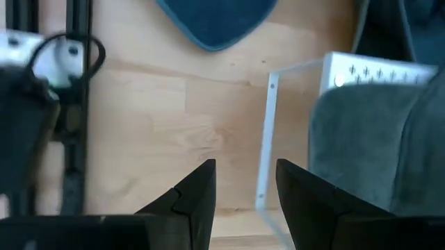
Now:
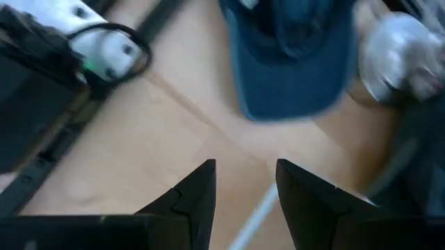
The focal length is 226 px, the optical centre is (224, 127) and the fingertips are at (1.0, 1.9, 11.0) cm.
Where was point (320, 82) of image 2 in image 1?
out of view
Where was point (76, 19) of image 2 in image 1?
[17, 50]
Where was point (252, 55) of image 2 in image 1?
out of view
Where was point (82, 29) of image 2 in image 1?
[32, 55]
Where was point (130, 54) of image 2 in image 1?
[78, 52]
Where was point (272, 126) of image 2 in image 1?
[235, 46]
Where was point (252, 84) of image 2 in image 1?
[192, 17]
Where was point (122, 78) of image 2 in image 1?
[85, 76]
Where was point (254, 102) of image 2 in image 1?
[203, 35]
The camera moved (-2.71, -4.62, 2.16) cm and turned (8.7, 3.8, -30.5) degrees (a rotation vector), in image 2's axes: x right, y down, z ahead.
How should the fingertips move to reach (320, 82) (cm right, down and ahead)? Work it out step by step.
Same point in image 1: out of view, so can't triangulate
Depth by eye: about 28.9 cm
Right of the camera = (x - centre x) * depth / focal length = (320 - 224) * 28.9 / 226 = 12.3 cm
Down from the camera = (y - centre y) * depth / focal length = (82 - 127) * 28.9 / 226 = -5.8 cm
From the fingertips = (right, down, depth) - fingertips = (12.3, -5.8, 28.9) - (1.0, 1.9, 11.0) = (11.3, -7.7, 17.9) cm
Between the fingers? no
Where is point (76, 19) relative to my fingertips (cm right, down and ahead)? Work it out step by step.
Same point in image 1: (17, 50)
Lens distortion: small
With the camera's turn undone = (17, 50) rotated by (-8.7, -3.8, 30.5) degrees = (65, -13)
Disparity in y = -13 - 19 = -32 px
Pixels from centre = -13 - 127 = -140 px
Depth = (focal length * move down - pixels from centre * move ahead) / disparity = (226 * (-4.62) - (-140) * 2.16) / (-32) = (-1044.12 - (-302.4)) / (-32) = -741.72 / (-32) = 23.2 cm
Right of the camera: about -15.4 cm
Down from the camera: about -11.2 cm
From the fingertips = (right, down, depth) - fingertips = (-15.4, -11.2, 23.2) - (1.0, 1.9, 11.0) = (-16.4, -13.1, 12.2) cm
Between the fingers? no
